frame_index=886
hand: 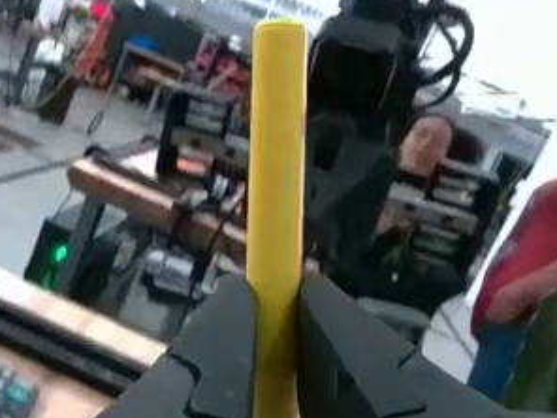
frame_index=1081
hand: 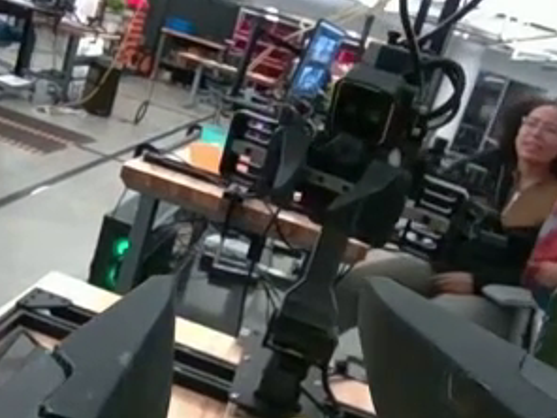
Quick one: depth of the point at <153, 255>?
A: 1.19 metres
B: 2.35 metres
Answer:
B
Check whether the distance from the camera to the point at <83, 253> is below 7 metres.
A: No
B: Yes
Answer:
B
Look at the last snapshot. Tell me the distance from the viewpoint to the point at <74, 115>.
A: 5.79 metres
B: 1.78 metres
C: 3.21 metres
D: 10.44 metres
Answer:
A
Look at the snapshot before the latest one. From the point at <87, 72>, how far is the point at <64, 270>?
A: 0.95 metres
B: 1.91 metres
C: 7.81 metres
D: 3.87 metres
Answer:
D
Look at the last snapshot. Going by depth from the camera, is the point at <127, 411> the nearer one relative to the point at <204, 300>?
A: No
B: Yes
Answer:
B
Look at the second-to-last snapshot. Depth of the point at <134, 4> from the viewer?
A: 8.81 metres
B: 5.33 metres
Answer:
B
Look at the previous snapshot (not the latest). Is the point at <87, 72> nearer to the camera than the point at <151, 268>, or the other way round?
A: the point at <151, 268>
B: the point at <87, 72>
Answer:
A
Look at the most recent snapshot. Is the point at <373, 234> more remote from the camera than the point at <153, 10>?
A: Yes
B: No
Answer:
B
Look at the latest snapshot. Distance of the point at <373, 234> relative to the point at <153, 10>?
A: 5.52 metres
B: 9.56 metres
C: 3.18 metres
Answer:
A
